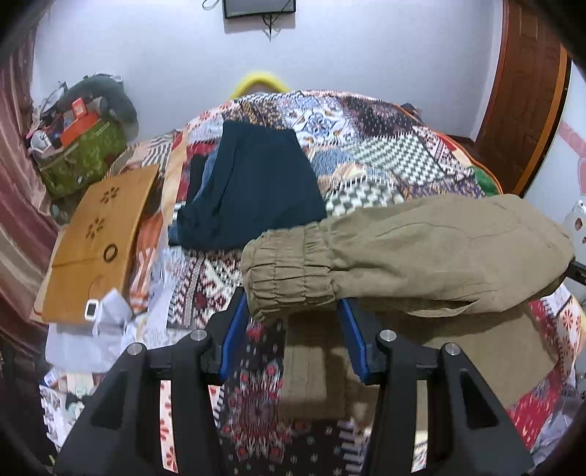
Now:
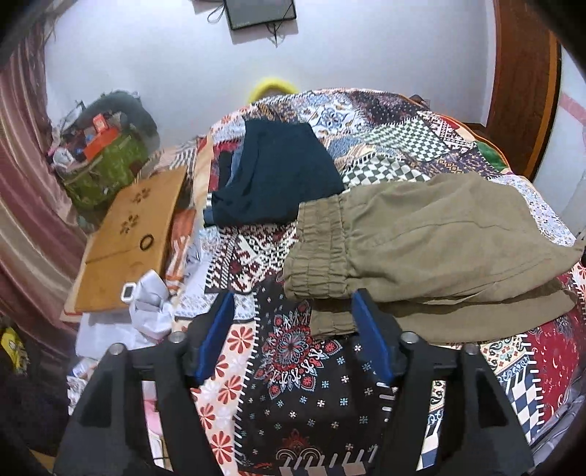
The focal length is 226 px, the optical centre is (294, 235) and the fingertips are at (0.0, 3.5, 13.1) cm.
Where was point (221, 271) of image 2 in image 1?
[185, 304]
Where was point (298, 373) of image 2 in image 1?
[266, 442]
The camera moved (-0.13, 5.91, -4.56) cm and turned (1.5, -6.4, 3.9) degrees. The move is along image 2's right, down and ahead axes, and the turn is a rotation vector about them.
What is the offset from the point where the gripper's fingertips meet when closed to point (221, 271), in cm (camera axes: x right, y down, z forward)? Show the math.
Match in image 1: (185, 304)
Lens distortion: too large to triangulate
Depth by eye ≈ 34.4 cm
Right of the camera ≈ -11.6 cm
Down from the camera ≈ 5.7 cm
Offset = (right, down, depth) - fingertips = (-11.6, 5.7, 34.4) - (0.0, 3.5, 13.1) = (-11.6, 2.2, 21.3) cm
Between the fingers? no
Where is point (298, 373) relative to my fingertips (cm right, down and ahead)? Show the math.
Match in image 1: (266, 442)
Lens distortion: too large to triangulate
Depth by eye ≈ 17.1 cm
Right of the camera ≈ 0.4 cm
Down from the camera ≈ 12.1 cm
Offset = (right, down, depth) - fingertips = (0.4, 12.1, 17.1) - (0.0, 3.5, 13.1) = (0.4, 8.6, 4.0) cm
Between the fingers? no
